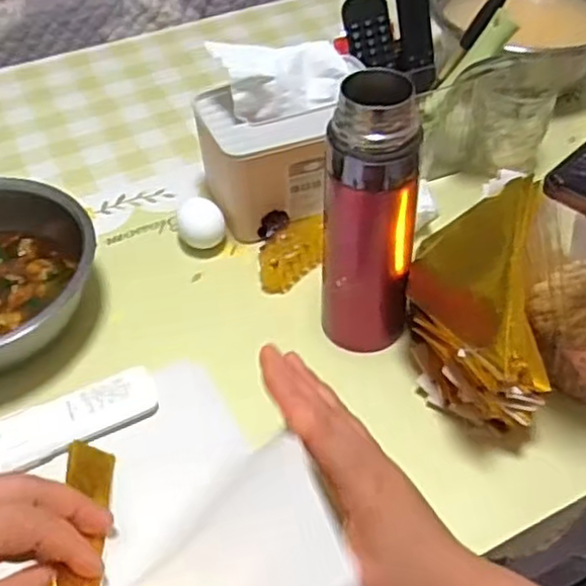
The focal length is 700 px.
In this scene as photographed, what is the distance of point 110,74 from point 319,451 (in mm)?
649

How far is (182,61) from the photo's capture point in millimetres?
862

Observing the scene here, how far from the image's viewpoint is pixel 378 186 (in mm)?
458

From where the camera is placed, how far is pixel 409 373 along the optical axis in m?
0.537

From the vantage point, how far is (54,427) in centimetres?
50.8

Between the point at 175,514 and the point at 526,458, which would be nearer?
the point at 175,514

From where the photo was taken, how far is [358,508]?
36.1 centimetres

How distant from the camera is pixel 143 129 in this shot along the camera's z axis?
0.787 meters

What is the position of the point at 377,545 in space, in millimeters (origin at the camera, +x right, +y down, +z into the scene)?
(43, 129, 357)

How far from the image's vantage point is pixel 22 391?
56.4 centimetres

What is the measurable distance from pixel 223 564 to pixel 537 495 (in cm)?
25.5

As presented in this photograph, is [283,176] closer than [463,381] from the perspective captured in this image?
No

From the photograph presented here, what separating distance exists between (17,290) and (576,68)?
1.998 feet

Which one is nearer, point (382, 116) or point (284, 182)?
point (382, 116)

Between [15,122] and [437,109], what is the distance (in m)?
0.468

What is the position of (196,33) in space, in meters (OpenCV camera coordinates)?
(-0.122, -0.329, 0.903)

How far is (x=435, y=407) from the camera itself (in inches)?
20.47

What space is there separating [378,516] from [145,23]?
1.210 meters

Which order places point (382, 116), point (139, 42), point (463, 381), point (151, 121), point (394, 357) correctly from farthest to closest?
point (139, 42) → point (151, 121) → point (394, 357) → point (463, 381) → point (382, 116)

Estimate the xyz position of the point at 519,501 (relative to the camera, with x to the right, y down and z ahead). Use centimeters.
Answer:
(15.7, 14.4, 48.1)

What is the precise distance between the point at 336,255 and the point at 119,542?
0.798 ft

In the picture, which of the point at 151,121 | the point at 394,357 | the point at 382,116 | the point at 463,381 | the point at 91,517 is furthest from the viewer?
the point at 151,121

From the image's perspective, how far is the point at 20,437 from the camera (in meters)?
0.504
